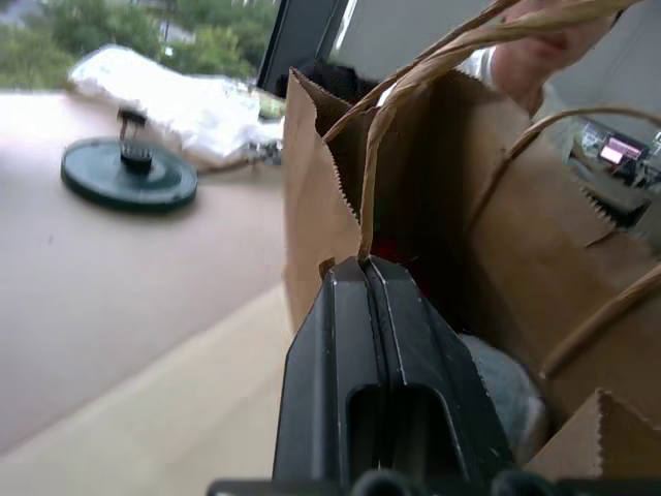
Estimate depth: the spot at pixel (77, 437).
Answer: 20.1cm.
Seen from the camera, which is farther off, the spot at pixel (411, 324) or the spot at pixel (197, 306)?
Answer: The spot at pixel (197, 306).
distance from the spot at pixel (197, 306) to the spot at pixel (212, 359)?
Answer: 4.9cm.
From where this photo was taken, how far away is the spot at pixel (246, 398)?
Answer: 25.2cm.
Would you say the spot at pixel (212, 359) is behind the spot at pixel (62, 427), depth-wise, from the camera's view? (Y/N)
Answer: Y.
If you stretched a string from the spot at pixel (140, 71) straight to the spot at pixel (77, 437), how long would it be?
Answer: 46.9cm.
